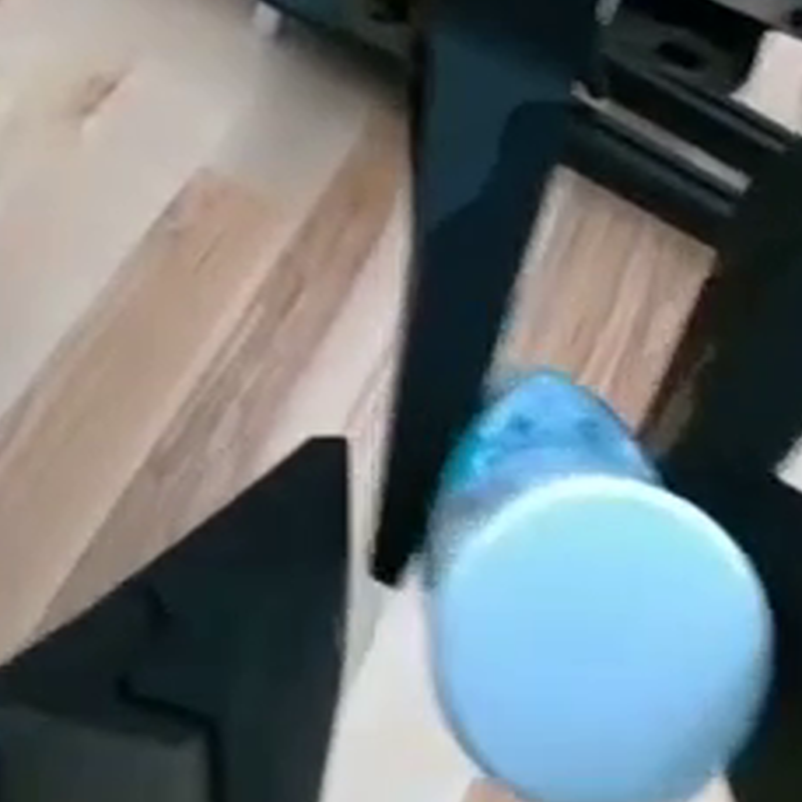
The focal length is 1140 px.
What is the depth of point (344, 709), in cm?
33.0
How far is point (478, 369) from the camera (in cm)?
11.1
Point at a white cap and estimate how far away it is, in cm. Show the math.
Position in the image: (600, 604)
Edge pixels: (432, 644), (772, 644)
Size in pixels = 772 - 432 = 340 px
True size ≈ 2.2 cm
Depth = focal length × true size / size in pixels = 1140 × 2.2 / 340 = 7.4 cm
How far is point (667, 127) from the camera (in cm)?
50.2
